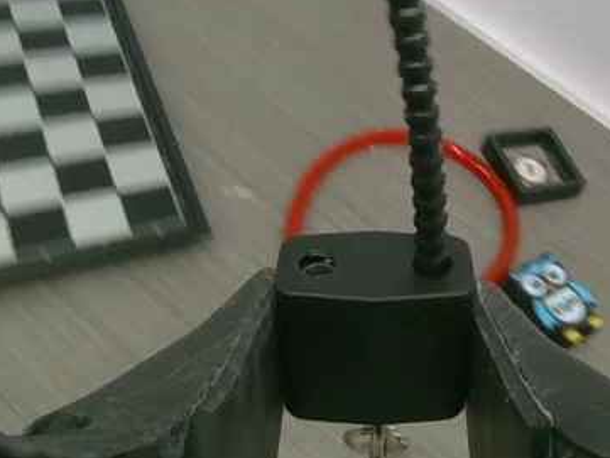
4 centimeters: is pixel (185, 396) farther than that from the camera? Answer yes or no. Yes
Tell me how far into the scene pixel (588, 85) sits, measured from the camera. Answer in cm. 69.6 centimeters
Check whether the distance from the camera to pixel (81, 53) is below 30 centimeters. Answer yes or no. No
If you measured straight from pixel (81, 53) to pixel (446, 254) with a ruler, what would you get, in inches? 20.7 inches
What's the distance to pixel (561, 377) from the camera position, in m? 0.087 meters
